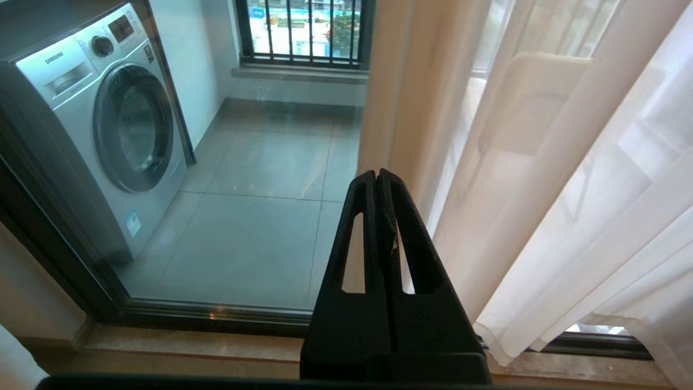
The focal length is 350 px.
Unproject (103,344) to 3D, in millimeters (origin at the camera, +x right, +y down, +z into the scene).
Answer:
(-742, 443, 1017)

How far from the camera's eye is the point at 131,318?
102.9 cm

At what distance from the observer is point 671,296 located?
1066mm

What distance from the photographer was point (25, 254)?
28.55 inches

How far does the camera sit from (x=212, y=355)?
102.8 cm

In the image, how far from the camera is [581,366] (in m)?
1.232

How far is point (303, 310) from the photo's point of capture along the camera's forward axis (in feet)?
3.694

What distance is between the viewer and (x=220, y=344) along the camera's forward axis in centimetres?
105.0

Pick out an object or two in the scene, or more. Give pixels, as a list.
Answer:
- black bar (346, 382)

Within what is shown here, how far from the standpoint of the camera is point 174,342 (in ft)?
3.418

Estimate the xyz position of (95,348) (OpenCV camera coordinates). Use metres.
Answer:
(-0.762, 0.452, 1.008)
